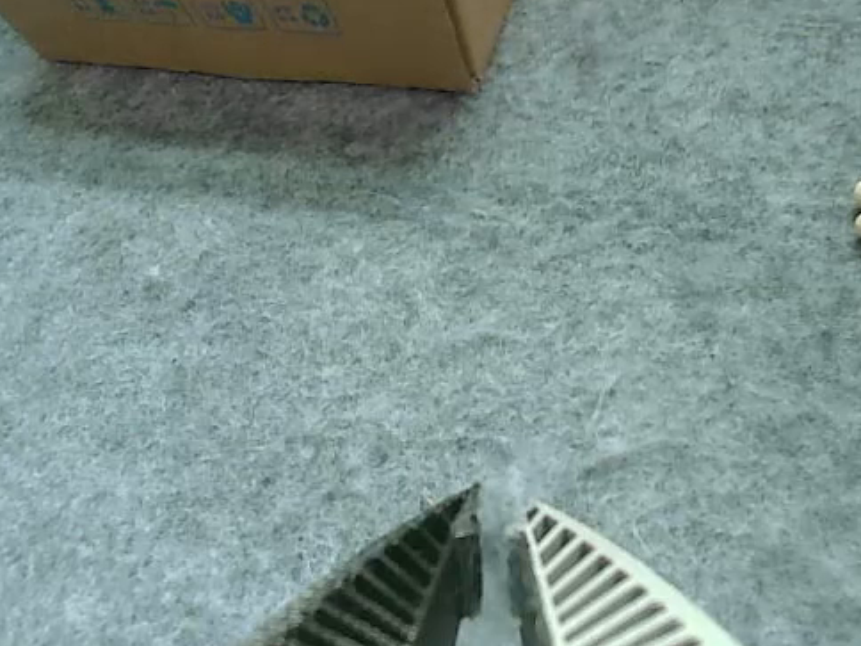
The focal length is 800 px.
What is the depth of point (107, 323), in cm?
20.3
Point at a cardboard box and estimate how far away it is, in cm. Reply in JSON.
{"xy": [360, 18], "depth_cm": 19.5}
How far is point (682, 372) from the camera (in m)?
0.17
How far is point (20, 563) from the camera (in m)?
0.18
